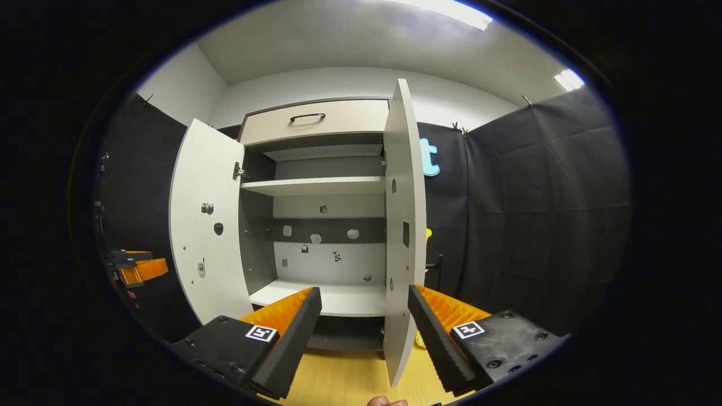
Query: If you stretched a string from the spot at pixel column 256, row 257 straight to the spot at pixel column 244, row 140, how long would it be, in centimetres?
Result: 45.0 cm.
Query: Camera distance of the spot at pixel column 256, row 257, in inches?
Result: 19.6 in.
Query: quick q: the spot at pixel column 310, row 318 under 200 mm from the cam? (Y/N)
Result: Y.
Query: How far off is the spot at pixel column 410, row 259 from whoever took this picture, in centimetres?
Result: 21.5 cm.
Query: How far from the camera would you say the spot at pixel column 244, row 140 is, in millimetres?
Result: 365 mm.
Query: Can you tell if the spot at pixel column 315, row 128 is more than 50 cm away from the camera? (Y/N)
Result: N.
